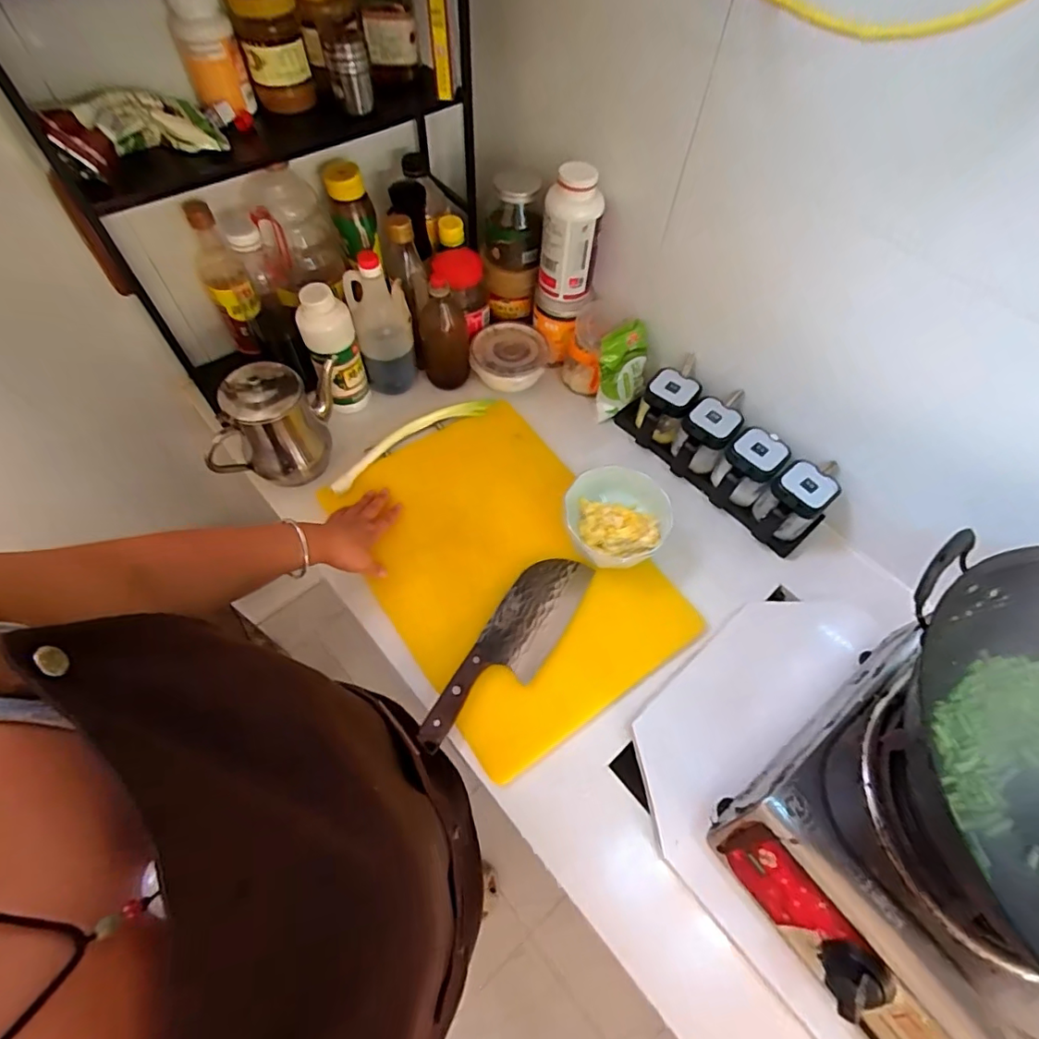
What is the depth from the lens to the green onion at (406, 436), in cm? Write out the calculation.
Edge pixels: (329, 489), (485, 399)
Actual span parallel to the image plane ≈ 27.5 cm
Apparent span = √((485 - 329)² + (489 - 399)²) = 180 px
Focal length ≈ 540 px
Depth = focal length · actual span / apparent span = 540 · 27.5 / 180 = 82.5 cm
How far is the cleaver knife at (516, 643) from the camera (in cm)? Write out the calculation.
Edge pixels: (559, 558), (433, 751)
Actual span parallel to the image plane ≈ 28.2 cm
Apparent span = √((559 - 433)² + (751 - 558)²) = 230 px
Depth = focal length · actual span / apparent span = 540 · 28.2 / 230 = 66.2 cm
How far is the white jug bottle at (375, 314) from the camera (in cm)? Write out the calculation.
Edge pixels: (362, 250), (403, 393)
Actual span parallel to the image plane ≈ 22.0 cm
Apparent span = √((403 - 362)² + (393 - 250)²) = 149 px
Depth = focal length · actual span / apparent span = 540 · 22.0 / 149 = 79.7 cm
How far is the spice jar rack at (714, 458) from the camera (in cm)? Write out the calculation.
Edge pixels: (646, 382), (821, 522)
Actual span parallel to the image plane ≈ 33.2 cm
Apparent span = √((821 - 646)² + (522 - 382)²) = 224 px
Depth = focal length · actual span / apparent span = 540 · 33.2 / 224 = 80.0 cm
